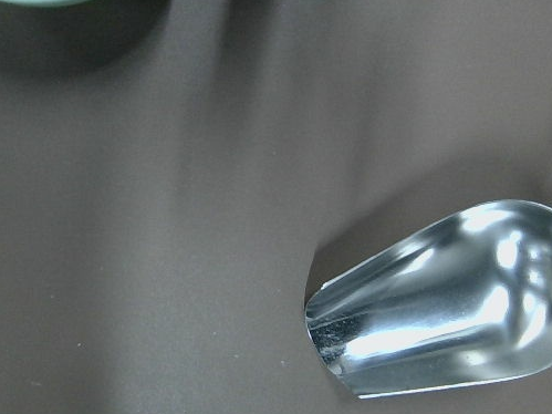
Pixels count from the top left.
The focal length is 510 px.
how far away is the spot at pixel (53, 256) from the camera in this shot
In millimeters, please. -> 265 millimeters
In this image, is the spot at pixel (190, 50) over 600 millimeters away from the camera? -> no
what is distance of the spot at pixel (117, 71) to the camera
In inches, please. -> 10.3 inches
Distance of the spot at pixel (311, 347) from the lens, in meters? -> 0.292 meters
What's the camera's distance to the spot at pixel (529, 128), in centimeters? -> 29.7 centimeters
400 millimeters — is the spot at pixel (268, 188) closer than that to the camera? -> yes
